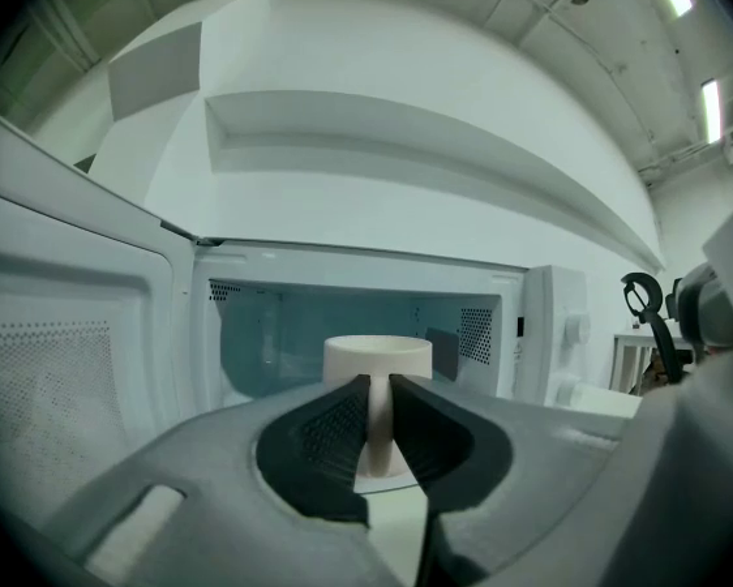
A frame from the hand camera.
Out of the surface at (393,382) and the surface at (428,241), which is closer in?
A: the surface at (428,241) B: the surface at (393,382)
B: the surface at (393,382)

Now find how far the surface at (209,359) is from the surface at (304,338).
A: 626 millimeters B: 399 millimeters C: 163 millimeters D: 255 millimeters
D: 255 millimeters

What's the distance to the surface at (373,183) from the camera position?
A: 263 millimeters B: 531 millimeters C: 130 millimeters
B: 531 millimeters

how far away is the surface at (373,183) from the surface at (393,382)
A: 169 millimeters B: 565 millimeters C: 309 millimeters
B: 565 millimeters

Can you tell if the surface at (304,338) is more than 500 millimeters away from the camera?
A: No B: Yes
A: No

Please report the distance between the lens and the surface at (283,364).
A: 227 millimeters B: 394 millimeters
B: 394 millimeters

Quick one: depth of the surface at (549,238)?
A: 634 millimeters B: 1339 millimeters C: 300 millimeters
A: 634 millimeters

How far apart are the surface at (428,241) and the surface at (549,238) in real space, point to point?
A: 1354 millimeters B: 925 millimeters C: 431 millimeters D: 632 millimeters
D: 632 millimeters

